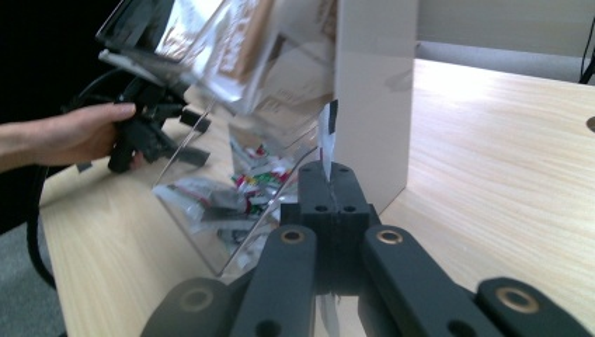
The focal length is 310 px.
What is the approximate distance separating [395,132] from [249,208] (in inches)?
5.31

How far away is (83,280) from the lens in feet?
1.001

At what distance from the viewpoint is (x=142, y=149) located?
366 mm

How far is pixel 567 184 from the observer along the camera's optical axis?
0.278m

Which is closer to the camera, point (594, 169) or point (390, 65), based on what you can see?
point (390, 65)

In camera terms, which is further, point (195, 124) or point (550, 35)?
point (550, 35)

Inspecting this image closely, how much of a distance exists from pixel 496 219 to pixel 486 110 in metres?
0.180

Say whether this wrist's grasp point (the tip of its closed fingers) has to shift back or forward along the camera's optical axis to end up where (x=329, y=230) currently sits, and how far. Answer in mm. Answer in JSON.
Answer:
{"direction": "back", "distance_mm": 30}

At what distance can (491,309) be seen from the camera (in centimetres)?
5.2

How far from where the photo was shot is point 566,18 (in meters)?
1.377

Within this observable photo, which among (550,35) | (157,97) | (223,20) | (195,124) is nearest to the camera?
(223,20)

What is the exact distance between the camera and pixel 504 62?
1555mm

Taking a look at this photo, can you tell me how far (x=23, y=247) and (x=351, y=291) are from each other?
1889 mm

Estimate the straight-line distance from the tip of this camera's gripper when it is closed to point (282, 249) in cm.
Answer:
4.8

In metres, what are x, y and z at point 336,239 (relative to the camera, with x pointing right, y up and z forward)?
(0.010, -0.019, 0.082)

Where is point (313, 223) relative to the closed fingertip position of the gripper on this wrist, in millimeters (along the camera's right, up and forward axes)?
(-4, -8, -30)

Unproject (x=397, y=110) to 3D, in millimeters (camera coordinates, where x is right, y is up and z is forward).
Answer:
(80, 46, 241)

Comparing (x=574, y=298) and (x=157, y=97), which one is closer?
(x=574, y=298)

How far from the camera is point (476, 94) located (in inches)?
16.27

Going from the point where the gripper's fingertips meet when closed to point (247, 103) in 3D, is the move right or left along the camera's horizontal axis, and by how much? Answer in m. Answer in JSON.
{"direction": "left", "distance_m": 0.033}

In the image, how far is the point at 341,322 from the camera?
0.228 meters

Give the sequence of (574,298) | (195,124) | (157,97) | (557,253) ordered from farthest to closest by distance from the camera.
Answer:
(195,124)
(157,97)
(557,253)
(574,298)

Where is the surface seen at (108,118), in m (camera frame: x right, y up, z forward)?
(-0.221, 0.058, 0.356)

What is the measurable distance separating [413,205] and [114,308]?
0.959 feet

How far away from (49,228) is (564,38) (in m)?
1.987

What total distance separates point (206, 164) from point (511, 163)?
1.171 ft

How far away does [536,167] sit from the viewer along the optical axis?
300 millimetres
